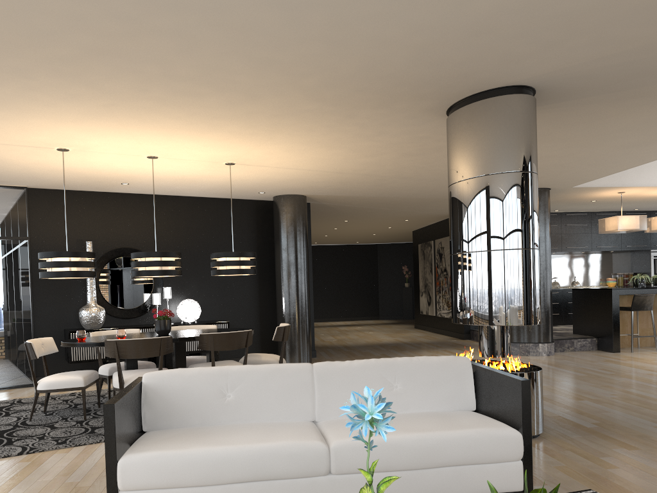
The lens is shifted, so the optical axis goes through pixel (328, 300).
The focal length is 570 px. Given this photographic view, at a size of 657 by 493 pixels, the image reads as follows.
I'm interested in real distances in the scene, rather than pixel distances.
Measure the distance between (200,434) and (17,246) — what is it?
617 centimetres

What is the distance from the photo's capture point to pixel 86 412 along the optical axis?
5902mm

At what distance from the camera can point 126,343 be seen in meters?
5.40

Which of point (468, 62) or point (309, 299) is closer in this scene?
point (468, 62)

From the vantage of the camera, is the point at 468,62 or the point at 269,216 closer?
the point at 468,62

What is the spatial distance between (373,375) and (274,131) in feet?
9.92

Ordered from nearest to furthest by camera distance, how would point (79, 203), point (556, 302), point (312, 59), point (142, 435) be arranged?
point (142, 435) → point (312, 59) → point (79, 203) → point (556, 302)

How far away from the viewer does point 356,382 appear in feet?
10.7

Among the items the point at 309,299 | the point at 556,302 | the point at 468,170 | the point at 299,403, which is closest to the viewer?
the point at 299,403

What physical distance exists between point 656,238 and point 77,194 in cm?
1199

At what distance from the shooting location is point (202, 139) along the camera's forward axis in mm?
5603

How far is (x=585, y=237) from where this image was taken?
496 inches

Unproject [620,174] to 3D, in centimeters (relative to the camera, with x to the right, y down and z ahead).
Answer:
(481, -208, 933)

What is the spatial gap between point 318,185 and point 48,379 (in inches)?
179

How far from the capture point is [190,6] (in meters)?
2.98

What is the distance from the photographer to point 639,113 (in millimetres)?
5180

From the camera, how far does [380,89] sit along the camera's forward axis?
4.33m

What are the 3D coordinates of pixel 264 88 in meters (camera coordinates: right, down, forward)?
(-0.48, -1.58, 4.22)

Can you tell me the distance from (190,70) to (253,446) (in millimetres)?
2614

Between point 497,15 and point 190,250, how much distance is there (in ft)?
21.5

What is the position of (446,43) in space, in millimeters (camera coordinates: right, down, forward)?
(735, -1607, 3536)

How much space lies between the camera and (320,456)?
8.71 ft
